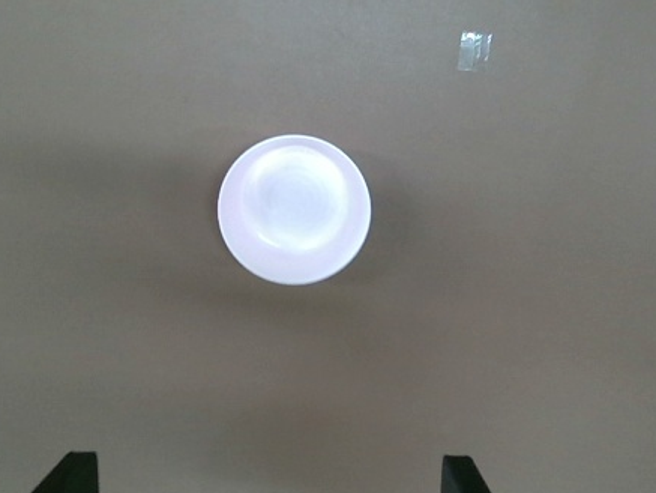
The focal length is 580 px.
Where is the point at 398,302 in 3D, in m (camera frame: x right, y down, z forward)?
(0.064, 0.051, 0.531)

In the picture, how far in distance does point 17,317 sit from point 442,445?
0.416m

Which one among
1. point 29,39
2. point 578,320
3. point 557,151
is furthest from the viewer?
point 578,320

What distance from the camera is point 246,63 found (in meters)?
0.466

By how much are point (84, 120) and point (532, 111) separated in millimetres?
371

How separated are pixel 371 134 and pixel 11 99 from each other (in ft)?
0.968

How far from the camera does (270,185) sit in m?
0.491

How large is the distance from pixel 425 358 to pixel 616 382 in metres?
0.190

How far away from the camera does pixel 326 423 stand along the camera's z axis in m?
0.559

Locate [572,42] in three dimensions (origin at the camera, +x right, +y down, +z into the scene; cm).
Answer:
(20.0, -16.6, 47.9)

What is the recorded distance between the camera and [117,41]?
0.453 m

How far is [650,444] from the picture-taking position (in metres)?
0.590

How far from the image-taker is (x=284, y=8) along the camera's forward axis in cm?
45.6

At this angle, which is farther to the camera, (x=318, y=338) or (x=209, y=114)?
(x=318, y=338)

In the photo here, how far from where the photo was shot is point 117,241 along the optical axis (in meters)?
0.497

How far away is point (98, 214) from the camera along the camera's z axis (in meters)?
0.490

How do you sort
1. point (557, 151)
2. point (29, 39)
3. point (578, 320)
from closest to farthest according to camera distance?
point (29, 39) → point (557, 151) → point (578, 320)

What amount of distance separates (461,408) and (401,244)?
177 mm

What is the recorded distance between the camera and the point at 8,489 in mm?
555

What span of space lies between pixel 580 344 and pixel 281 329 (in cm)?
28.2

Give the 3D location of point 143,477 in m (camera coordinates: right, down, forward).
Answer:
(-0.181, 0.226, 0.562)

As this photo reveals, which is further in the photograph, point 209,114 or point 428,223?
point 428,223
